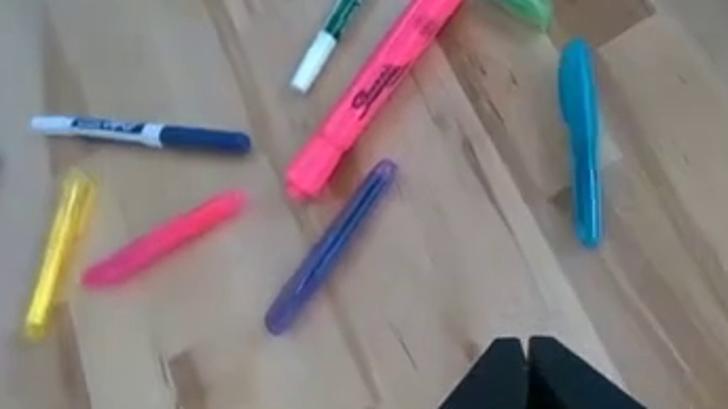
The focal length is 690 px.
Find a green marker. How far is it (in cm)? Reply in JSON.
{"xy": [310, 68], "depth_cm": 32.6}
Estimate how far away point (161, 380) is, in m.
0.310
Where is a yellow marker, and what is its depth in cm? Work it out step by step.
Position in the image: (79, 185)
Edge pixels: (38, 339), (82, 175)
Size in pixels = √((82 − 38)² + (339 − 175)²) = 170 px
True size ≈ 8.4 cm
Depth = focal length × true size / size in pixels = 690 × 8.4 / 170 = 34.1 cm
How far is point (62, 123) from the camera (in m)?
0.361
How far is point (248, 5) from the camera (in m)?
0.358
